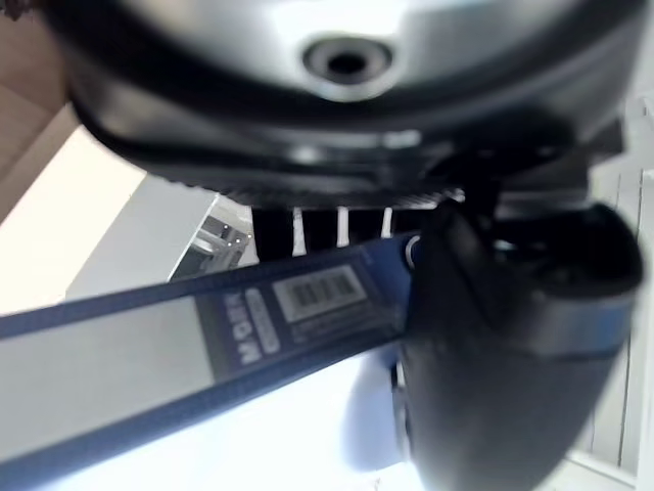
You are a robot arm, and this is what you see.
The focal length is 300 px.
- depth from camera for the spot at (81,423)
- 61 mm.
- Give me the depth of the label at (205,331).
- 76 mm.
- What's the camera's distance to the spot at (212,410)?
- 67 mm.
